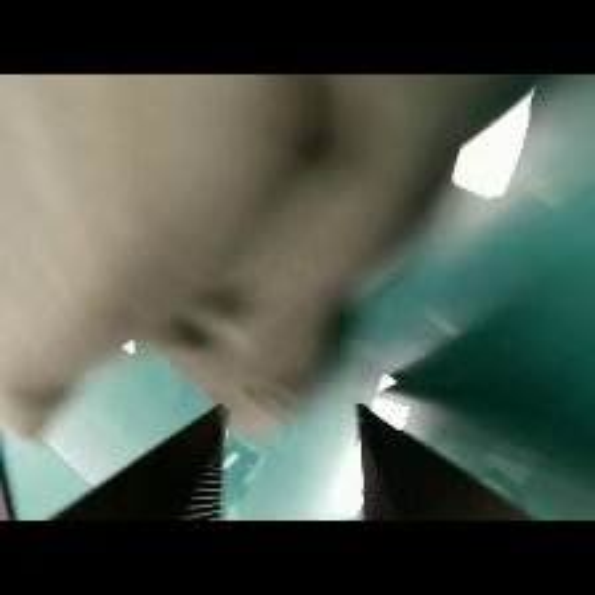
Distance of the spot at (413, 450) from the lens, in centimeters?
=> 13.2 cm.
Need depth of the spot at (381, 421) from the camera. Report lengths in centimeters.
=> The camera is 14.9 cm from the spot at (381, 421).
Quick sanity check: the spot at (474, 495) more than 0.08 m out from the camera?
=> yes
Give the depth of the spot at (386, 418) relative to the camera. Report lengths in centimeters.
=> Its depth is about 15.6 cm.
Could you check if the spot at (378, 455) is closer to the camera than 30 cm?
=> yes
